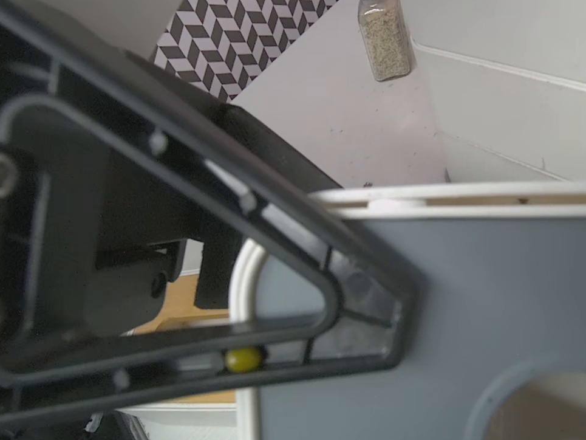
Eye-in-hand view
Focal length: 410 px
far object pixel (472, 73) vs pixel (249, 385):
pixel (472, 73)
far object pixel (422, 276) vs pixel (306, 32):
pixel (306, 32)
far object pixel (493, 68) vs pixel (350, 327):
pixel (493, 68)
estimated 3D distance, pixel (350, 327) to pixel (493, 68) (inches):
6.5
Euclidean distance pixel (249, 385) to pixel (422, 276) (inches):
1.4
